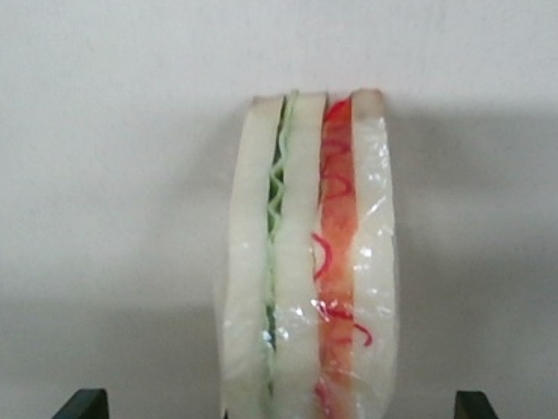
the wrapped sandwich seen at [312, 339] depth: 15 centimetres
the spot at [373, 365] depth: 15 centimetres
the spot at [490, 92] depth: 20 centimetres
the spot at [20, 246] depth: 23 centimetres
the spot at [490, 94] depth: 20 centimetres
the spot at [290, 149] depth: 18 centimetres
